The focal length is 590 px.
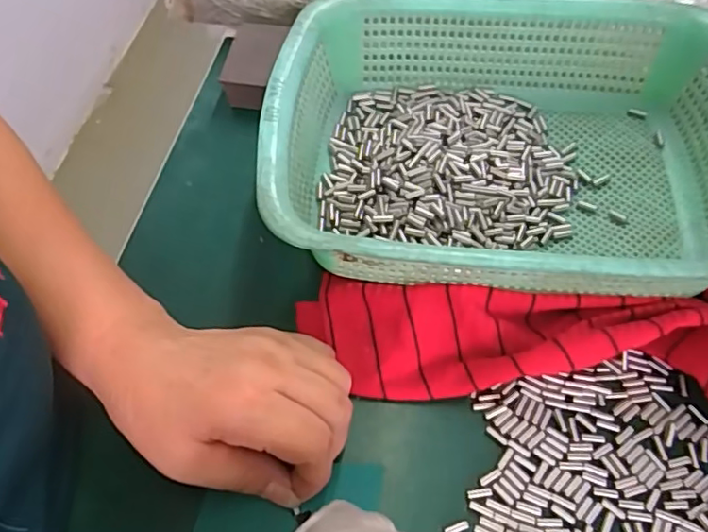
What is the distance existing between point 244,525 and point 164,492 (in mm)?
45

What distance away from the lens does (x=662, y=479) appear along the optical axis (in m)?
0.312

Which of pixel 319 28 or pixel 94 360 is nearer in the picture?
pixel 94 360

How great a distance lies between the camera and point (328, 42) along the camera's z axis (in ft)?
1.371

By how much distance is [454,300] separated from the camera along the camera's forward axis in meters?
0.341

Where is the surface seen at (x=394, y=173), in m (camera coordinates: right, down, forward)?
(0.027, -0.061, 0.391)

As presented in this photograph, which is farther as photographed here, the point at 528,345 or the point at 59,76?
the point at 59,76

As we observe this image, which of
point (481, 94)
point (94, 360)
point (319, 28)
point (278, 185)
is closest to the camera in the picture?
point (94, 360)

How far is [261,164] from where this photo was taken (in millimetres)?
328

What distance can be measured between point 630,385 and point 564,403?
0.042 meters

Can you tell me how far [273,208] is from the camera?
1.022 ft

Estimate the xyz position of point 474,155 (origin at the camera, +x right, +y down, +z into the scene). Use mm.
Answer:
(82, -75, 402)

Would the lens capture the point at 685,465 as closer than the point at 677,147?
Yes

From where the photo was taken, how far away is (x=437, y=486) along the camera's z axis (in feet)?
1.023

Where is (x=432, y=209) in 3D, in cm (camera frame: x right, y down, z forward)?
(5.0, -3.6, 37.3)

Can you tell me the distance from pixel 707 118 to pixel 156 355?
14.85 inches

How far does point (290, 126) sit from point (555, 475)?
0.251m

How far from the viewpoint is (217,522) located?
29.7cm

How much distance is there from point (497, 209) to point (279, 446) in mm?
210

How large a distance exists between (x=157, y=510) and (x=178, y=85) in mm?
1409

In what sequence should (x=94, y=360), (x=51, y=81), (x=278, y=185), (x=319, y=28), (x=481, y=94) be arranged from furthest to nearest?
(x=51, y=81) → (x=481, y=94) → (x=319, y=28) → (x=278, y=185) → (x=94, y=360)

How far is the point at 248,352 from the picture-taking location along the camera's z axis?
0.293 metres

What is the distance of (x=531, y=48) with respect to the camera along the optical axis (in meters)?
0.426
